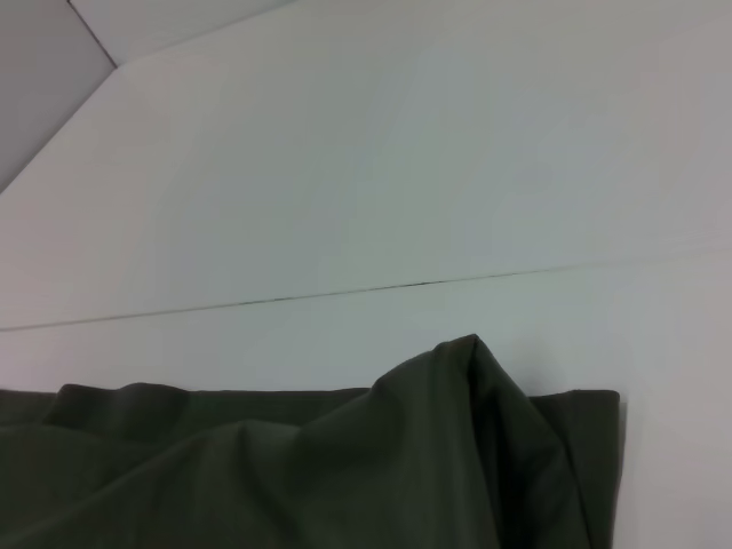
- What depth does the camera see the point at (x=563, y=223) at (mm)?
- 415mm
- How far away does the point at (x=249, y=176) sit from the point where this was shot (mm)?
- 656mm
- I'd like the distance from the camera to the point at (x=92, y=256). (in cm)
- 68.0cm
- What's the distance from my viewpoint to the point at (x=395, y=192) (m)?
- 0.523m
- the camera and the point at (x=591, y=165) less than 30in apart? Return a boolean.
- True
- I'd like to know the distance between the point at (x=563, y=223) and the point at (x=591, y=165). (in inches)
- 2.2in
